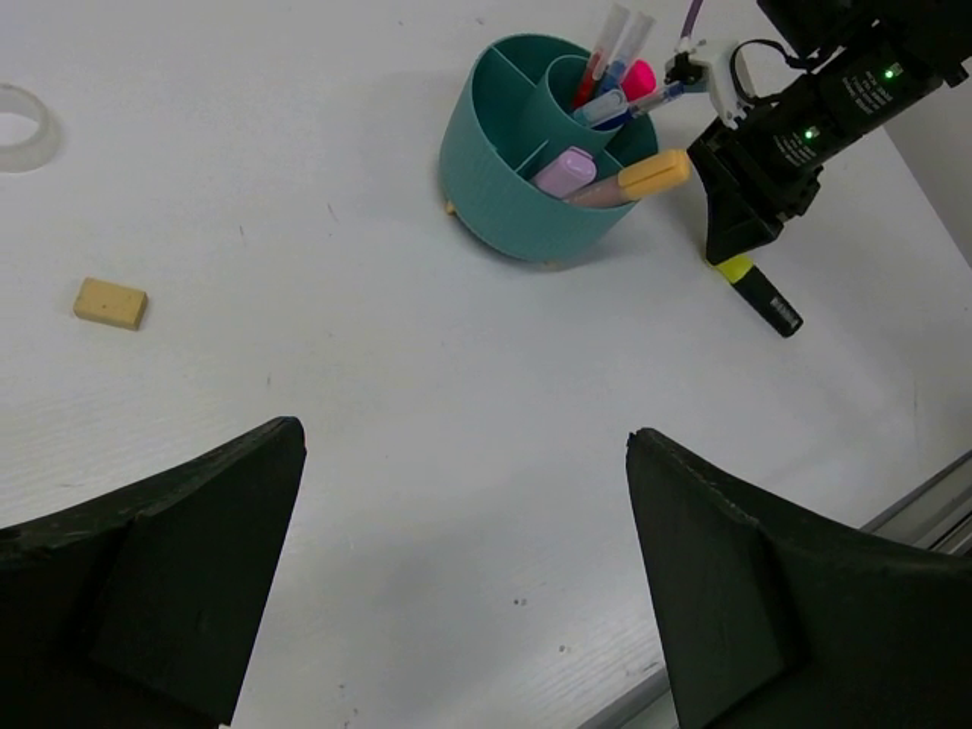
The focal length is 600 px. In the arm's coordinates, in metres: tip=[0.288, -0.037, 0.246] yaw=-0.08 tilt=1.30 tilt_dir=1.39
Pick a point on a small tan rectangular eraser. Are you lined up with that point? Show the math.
Small tan rectangular eraser: at (102, 302)
Where the gripper would land if it went straight down: (338, 543)
Gap right in the image ≈ -0.149 m
Gap up in the image ≈ 0.124 m
Image right, in the arm's axes = (cos(yaw), sin(yaw)) = (cos(-0.08), sin(-0.08)) = (0.997, -0.080)
Image up, in the arm's axes = (-sin(yaw), cos(yaw)) = (0.080, 0.997)
Move = gap right × image right + gap up × image up = -0.149 × (0.997, -0.080) + 0.124 × (0.080, 0.997) = (-0.139, 0.136) m
New position = tip + move = (0.288, -0.037) + (-0.139, 0.136) = (0.149, 0.099) m
Distance to move = √((-0.139)² + 0.136²) = 0.194 m
Lined up (within 0.02 m)? 0.194 ≥ 0.02, so no
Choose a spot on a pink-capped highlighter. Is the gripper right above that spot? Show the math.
Pink-capped highlighter: at (571, 170)
Where the gripper would land if it went straight down: (338, 543)
Gap right in the image ≈ 0.094 m
Gap up in the image ≈ 0.195 m
Image right, in the arm's axes = (cos(yaw), sin(yaw)) = (cos(-0.08), sin(-0.08)) = (0.997, -0.080)
Image up, in the arm's axes = (-sin(yaw), cos(yaw)) = (0.080, 0.997)
Move = gap right × image right + gap up × image up = 0.094 × (0.997, -0.080) + 0.195 × (0.080, 0.997) = (0.109, 0.187) m
New position = tip + move = (0.288, -0.037) + (0.109, 0.187) = (0.397, 0.150) m
Distance to move = √(0.109² + 0.187²) = 0.216 m
Lined up (within 0.02 m)? 0.216 ≥ 0.02, so no
